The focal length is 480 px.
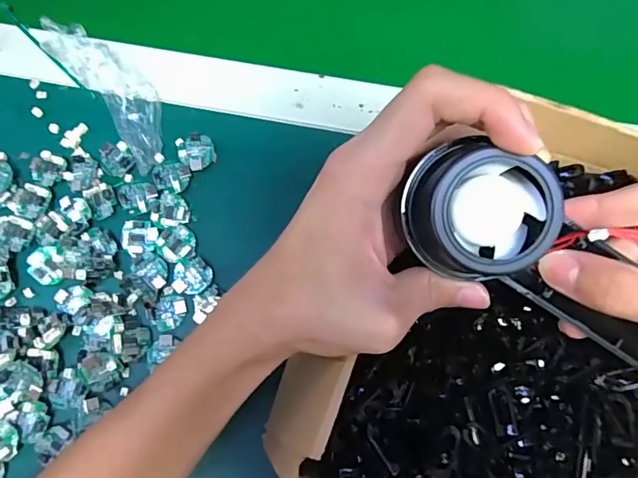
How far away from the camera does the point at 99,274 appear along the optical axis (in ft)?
0.967

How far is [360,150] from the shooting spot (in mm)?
179

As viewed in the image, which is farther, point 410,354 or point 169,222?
point 169,222

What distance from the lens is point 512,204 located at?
190mm

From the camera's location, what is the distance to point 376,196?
18.1 centimetres

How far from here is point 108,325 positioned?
28.1cm

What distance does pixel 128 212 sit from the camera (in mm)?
306

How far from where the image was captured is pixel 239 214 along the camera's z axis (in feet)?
1.064

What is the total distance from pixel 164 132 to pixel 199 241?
8.3cm

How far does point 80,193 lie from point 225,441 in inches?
7.18

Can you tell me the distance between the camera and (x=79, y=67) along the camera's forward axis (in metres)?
0.326

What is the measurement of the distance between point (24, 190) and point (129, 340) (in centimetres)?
12.6

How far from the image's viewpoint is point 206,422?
8.44 inches

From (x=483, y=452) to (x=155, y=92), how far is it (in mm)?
306

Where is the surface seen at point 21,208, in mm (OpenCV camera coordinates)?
(-195, -20, 306)

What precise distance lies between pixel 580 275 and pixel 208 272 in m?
0.200

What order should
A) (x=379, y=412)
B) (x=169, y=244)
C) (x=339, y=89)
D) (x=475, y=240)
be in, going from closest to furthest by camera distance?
(x=475, y=240)
(x=379, y=412)
(x=169, y=244)
(x=339, y=89)

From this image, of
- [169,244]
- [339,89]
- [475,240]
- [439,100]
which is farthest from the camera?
[339,89]

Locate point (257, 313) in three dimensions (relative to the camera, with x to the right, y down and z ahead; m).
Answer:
(-0.026, 0.031, 0.200)

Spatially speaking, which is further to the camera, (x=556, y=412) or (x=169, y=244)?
(x=169, y=244)

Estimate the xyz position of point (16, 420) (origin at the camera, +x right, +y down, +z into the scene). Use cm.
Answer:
(-17.5, 10.5, 26.6)

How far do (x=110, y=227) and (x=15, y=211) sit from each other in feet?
0.211
